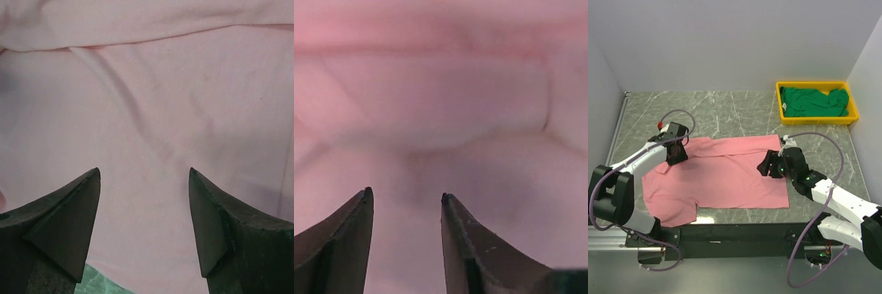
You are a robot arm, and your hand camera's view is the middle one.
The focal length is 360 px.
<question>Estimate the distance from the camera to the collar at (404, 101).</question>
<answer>17.3 cm.</answer>
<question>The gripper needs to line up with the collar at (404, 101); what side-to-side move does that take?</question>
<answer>Left by 0.3 cm.</answer>
